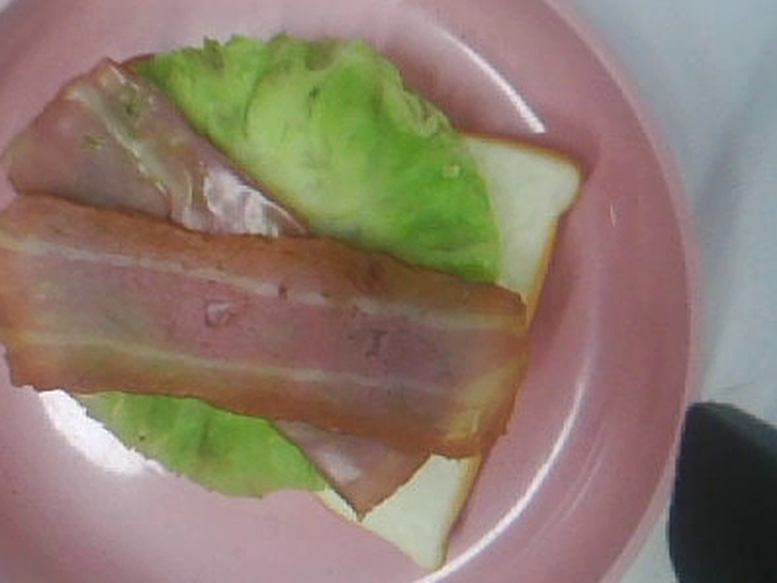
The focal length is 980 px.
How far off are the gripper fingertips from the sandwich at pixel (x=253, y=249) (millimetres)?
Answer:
My estimate: 118 millimetres.
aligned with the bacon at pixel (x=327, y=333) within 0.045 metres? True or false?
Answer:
True
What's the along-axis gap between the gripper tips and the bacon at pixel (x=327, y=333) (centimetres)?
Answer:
It's 10.6 centimetres.
